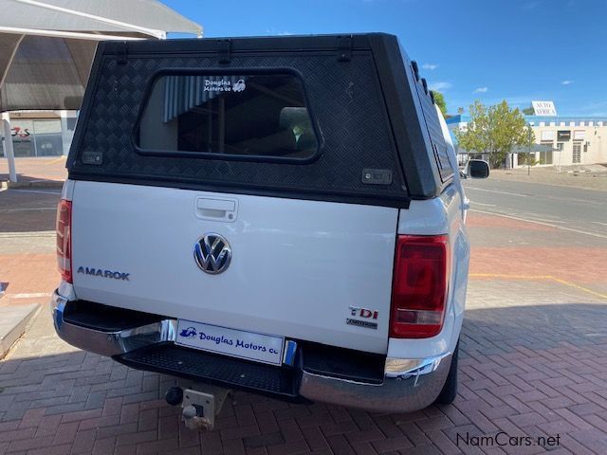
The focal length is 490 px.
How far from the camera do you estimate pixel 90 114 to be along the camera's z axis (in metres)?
2.62

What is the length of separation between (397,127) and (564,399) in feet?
8.22

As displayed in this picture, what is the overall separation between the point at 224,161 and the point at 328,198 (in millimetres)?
579

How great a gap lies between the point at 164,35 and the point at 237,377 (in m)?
8.64

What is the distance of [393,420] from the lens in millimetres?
3078

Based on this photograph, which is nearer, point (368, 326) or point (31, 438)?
point (368, 326)

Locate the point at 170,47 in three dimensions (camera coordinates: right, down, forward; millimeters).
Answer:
(-683, -921, 2512)

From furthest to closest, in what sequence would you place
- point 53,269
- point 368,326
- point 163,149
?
1. point 53,269
2. point 163,149
3. point 368,326

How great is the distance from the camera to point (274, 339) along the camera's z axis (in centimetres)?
230

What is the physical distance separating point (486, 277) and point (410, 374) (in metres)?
5.48

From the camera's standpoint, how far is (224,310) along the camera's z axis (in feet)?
7.64

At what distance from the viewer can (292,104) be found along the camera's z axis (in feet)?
7.76

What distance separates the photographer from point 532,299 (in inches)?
237

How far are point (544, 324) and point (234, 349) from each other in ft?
12.7

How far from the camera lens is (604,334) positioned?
480 centimetres

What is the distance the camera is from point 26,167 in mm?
30859

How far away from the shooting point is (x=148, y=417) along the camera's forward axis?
3023 mm

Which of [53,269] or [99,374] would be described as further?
[53,269]

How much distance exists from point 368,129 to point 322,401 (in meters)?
1.21

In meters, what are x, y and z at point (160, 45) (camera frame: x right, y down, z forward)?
(-0.73, -0.94, 2.51)

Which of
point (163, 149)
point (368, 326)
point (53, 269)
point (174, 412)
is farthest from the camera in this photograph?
point (53, 269)

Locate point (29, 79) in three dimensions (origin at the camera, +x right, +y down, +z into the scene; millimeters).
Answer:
(-9271, -5029, 16609)

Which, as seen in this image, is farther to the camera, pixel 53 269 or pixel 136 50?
pixel 53 269
